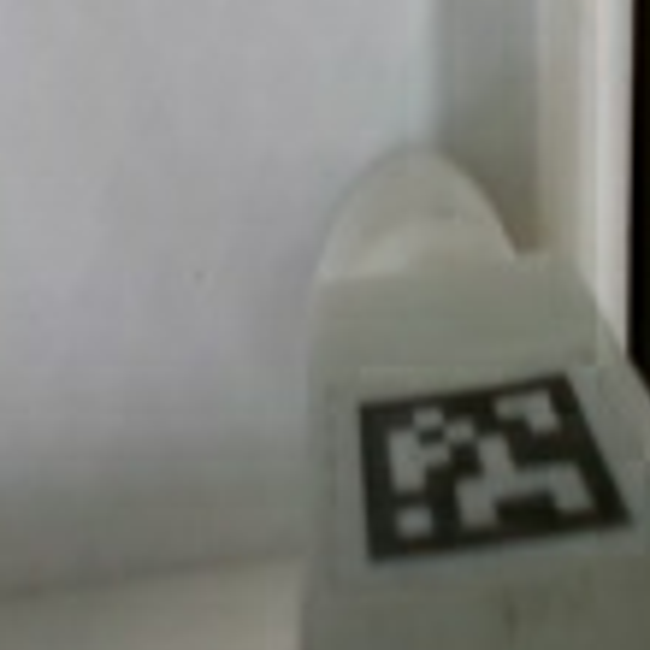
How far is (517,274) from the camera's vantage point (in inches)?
4.21

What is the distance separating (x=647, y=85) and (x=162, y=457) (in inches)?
3.34

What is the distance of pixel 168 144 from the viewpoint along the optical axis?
0.146 m

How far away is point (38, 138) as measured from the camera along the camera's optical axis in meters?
0.146

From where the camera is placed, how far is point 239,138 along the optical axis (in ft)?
0.479

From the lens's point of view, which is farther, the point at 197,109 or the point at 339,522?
the point at 197,109

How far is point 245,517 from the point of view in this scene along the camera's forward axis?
155 mm

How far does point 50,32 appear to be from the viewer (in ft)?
0.471

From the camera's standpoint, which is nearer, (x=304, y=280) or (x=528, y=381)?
(x=528, y=381)

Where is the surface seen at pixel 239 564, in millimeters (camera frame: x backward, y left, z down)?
(-157, 14, 22)

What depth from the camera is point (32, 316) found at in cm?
15.0

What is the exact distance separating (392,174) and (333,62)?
0.045 feet

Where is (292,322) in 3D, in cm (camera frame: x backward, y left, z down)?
(-15.1, 0.5, 0.0)

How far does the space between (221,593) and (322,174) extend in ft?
0.138

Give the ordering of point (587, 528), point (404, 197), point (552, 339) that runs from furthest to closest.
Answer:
point (404, 197)
point (552, 339)
point (587, 528)

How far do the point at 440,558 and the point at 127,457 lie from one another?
0.094 m

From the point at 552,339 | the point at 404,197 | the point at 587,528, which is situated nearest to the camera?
the point at 587,528

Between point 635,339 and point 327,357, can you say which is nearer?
point 327,357

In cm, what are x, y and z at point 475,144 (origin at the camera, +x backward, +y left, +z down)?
(-14.6, -2.4, -1.6)

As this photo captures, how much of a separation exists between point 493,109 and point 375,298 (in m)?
0.047

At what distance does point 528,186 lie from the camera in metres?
0.147

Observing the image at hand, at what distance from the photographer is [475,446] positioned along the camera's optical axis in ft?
0.263

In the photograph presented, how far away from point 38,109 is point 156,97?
17 mm
